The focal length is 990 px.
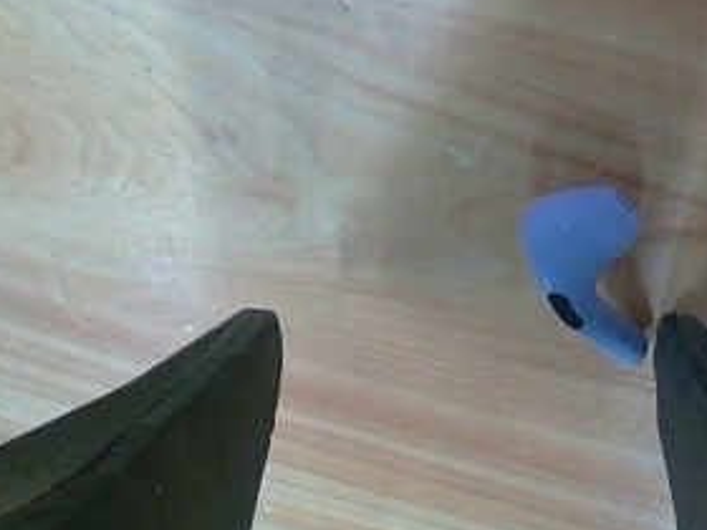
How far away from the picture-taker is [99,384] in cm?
21.4

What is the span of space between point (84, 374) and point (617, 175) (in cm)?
12.6

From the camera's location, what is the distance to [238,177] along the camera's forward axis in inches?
6.44

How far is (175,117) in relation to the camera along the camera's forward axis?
0.162m

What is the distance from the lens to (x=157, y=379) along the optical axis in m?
0.121

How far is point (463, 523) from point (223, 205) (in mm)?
80

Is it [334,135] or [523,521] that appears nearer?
[334,135]

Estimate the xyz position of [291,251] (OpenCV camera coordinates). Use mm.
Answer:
(-10, -2, 169)

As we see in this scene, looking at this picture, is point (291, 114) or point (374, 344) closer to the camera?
point (291, 114)

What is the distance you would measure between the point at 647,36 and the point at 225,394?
70mm

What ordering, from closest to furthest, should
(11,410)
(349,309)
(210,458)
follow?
(210,458)
(349,309)
(11,410)

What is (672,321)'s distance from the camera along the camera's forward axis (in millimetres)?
138

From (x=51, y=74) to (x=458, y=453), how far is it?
0.096m

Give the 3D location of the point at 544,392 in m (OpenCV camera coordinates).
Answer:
(0.033, 0.022, 0.166)

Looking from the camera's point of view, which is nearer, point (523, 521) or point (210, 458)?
point (210, 458)

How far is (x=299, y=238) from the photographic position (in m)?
0.167

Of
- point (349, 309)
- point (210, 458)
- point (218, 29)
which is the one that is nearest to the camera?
point (210, 458)

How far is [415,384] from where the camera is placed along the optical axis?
0.582 ft

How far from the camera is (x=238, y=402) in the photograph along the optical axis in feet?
0.436

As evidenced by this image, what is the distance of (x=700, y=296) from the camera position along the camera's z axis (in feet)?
0.464

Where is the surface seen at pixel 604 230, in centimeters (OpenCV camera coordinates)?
(3.5, -0.5, 13.5)

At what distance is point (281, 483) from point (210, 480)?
0.301 ft
